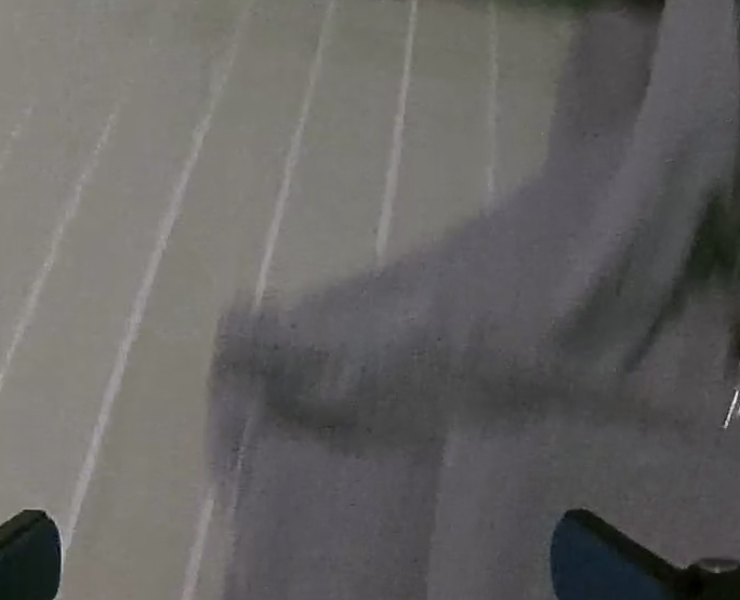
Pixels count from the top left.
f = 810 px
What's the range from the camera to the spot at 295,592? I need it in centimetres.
approx. 18.6 centimeters
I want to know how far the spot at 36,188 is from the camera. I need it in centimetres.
approx. 28.0 centimeters
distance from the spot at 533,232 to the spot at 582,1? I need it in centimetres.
approx. 19.5 centimeters
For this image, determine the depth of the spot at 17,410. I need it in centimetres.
approx. 22.9 centimeters
